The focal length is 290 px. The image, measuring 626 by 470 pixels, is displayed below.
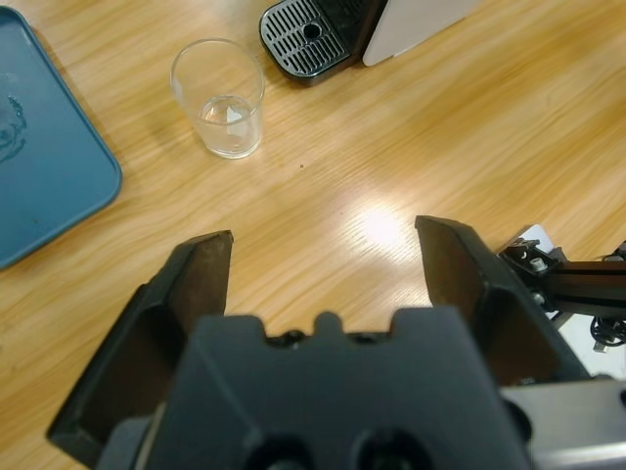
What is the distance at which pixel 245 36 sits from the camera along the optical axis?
31.6 centimetres

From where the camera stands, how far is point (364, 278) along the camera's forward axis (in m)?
0.330

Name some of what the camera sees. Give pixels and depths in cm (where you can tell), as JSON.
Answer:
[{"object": "metal drip grid", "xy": [311, 24], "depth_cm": 30.6}, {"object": "clear glass", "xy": [219, 97]}, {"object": "teal tray", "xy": [45, 167], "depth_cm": 27.6}]

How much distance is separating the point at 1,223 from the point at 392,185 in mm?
400

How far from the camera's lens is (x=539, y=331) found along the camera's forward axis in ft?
0.211

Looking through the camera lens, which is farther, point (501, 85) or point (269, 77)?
point (501, 85)

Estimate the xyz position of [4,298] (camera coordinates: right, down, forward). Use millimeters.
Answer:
(-300, 42, 267)

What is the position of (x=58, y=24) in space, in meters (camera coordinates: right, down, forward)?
(-0.269, -0.235, 0.282)

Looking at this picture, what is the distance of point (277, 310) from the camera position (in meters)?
0.312

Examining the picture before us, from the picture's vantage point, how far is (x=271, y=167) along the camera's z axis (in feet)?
1.040

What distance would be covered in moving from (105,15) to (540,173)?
53.9 cm

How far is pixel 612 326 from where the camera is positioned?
0.272 metres

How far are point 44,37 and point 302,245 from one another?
0.340m

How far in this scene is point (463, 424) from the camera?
4.1 cm

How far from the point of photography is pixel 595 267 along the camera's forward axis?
0.922 ft

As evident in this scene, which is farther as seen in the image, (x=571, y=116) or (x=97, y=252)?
(x=571, y=116)

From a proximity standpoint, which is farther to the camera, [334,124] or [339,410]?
[334,124]

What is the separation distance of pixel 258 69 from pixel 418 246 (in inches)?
9.59
